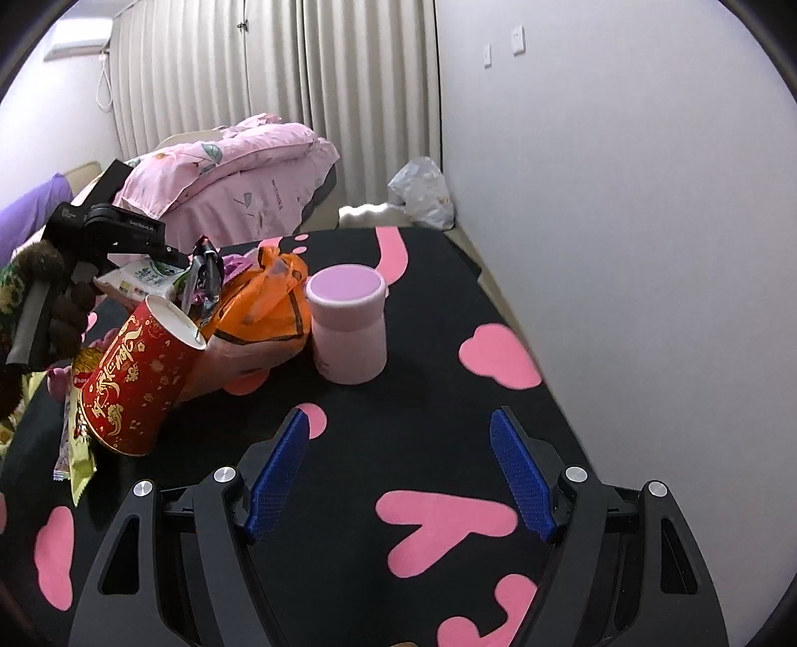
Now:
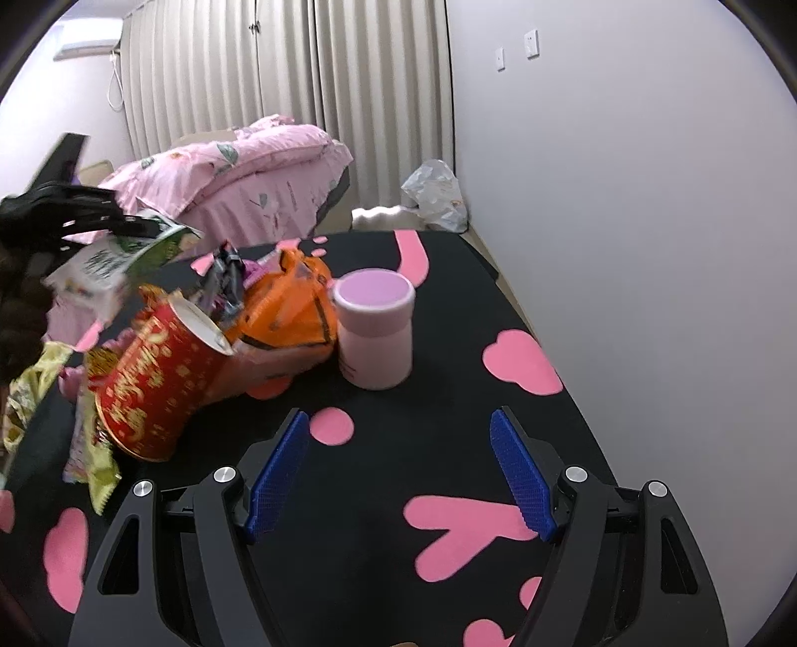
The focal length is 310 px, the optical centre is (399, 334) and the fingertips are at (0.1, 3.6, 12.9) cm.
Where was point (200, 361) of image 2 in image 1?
[173, 356]
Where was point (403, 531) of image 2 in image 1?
[377, 527]
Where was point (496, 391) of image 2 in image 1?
[472, 386]
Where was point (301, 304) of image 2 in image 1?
[275, 299]
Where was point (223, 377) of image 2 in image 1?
[198, 371]
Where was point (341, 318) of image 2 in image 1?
[314, 313]
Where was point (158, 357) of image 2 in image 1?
[134, 353]
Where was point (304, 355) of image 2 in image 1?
[277, 349]
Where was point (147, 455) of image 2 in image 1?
[125, 450]
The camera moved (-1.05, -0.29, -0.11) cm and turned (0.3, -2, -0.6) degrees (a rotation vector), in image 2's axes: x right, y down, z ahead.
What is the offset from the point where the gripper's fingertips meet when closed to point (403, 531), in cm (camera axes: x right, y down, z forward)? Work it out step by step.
Match in image 1: (377, 527)
Lens distortion: too large to triangulate
Estimated depth ≈ 13.2 cm
Right of the camera ≈ 0.2 cm
Down from the camera ≈ 9.9 cm
From the fingertips = (right, down, depth) − fingertips = (0.2, 9.9, 13.2) − (0.1, 3.6, 12.9) = (0.1, 6.3, 0.3) cm
Is that point where the fingertips would close? no
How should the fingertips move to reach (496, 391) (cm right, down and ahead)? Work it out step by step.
Match in image 1: (472, 386)
Lens distortion: too large to triangulate
Estimated depth ≈ 20.3 cm
Right of the camera ≈ 6.6 cm
Down from the camera ≈ 4.0 cm
From the fingertips = (right, down, depth) − fingertips = (6.6, 4.0, 20.3) − (0.1, 3.6, 12.9) = (6.5, 0.4, 7.4) cm
Is that point where the fingertips would close? no
